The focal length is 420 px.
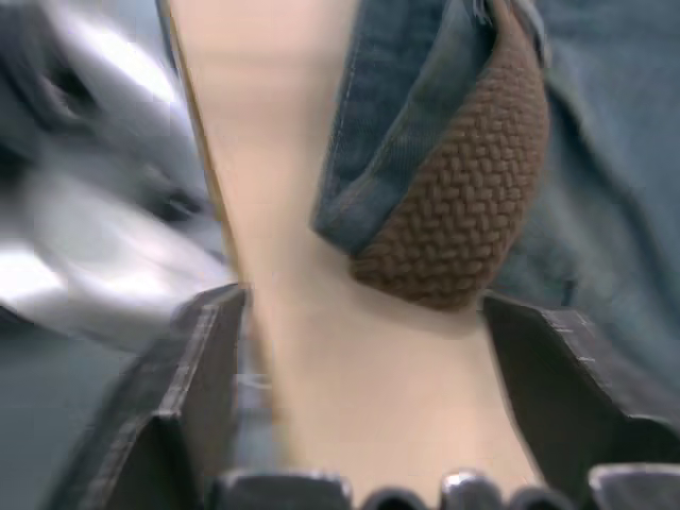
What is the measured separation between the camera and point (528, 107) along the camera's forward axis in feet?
0.525

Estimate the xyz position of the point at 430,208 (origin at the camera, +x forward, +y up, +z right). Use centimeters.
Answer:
(14.3, 1.4, 3.1)

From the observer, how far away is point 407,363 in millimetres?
147

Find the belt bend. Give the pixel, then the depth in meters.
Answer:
(457, 203), 0.144 meters

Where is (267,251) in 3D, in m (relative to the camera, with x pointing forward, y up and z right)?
(0.149, 0.000, -0.026)

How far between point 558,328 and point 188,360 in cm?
6.4

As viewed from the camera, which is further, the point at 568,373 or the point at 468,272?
the point at 468,272

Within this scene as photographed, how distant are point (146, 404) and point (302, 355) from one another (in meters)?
0.087

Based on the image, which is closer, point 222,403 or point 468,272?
point 222,403

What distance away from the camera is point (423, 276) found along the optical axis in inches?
5.69

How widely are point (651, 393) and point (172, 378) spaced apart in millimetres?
73

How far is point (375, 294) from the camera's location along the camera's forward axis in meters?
0.158

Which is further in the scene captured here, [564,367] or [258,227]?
[258,227]

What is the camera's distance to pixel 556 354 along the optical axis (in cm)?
7.3

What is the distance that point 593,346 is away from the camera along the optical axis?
70 mm

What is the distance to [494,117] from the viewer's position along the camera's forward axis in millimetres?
152

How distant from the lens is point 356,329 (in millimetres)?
148
